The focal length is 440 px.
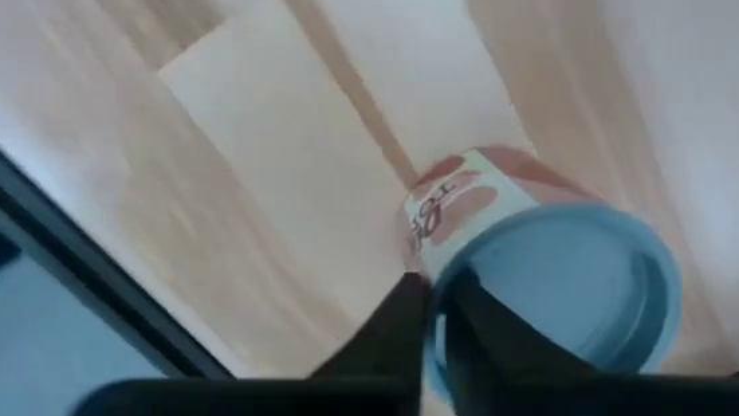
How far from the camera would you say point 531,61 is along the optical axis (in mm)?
124

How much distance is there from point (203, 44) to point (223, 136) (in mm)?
25

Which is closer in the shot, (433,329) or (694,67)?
(433,329)

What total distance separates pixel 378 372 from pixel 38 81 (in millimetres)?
128

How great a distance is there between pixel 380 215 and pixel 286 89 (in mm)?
48

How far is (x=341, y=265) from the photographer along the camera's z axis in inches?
5.76

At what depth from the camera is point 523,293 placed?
109 millimetres

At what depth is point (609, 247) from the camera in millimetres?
109

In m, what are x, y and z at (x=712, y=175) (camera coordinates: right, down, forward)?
(0.113, -0.011, 0.137)

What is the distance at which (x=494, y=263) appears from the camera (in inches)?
4.17

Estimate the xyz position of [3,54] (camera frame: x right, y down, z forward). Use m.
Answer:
(-0.099, -0.041, 0.121)

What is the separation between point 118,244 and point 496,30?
133mm

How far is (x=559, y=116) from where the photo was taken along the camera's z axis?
0.130 meters

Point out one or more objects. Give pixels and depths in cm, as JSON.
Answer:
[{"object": "orange-red label", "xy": [464, 212], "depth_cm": 10.5}]

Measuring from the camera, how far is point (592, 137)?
13.2 centimetres

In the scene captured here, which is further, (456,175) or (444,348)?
(456,175)

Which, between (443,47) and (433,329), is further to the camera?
(443,47)

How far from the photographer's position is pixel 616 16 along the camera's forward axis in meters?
0.120
